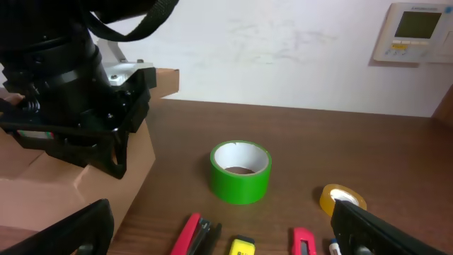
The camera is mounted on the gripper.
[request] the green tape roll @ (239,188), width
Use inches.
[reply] 3.1 inches
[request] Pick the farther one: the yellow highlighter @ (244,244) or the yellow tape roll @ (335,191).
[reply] The yellow tape roll
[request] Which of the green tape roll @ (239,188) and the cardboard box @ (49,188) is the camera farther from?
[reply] The green tape roll
